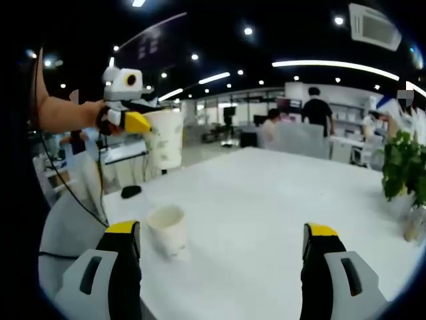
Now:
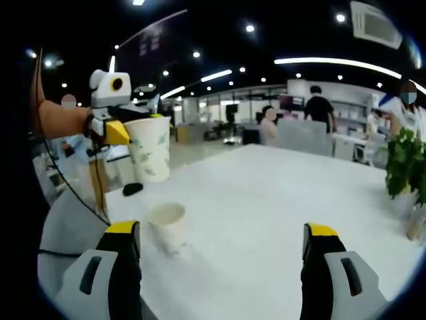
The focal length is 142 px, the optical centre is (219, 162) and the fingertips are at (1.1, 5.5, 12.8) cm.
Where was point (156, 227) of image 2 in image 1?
[155, 230]
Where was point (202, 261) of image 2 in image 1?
[200, 263]
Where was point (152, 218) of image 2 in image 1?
[151, 221]
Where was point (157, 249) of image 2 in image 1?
[155, 252]
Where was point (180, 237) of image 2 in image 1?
[179, 240]
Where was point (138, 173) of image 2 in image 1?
[136, 175]
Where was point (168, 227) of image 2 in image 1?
[167, 229]
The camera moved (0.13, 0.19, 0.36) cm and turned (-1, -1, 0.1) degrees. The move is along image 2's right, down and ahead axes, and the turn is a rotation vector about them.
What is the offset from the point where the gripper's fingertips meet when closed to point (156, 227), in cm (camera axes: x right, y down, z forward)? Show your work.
In image 1: (155, 230)
Lens distortion: too large to triangulate
Depth ≈ 19.4 cm
Right of the camera ≈ -10.1 cm
Down from the camera ≈ 10.5 cm
Offset = (right, down, depth) - fingertips = (-10.1, 10.5, 19.4) - (1.1, 5.5, 12.8) = (-11.2, 5.0, 6.6) cm
Between the fingers? no
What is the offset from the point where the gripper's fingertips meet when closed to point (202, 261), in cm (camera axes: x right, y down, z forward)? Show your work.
In image 1: (200, 263)
Lens distortion: too large to triangulate
Depth ≈ 22.9 cm
Right of the camera ≈ -3.4 cm
Down from the camera ≈ 19.7 cm
Offset = (right, down, depth) - fingertips = (-3.4, 19.7, 22.9) - (1.1, 5.5, 12.8) = (-4.5, 14.2, 10.1) cm
Between the fingers? no
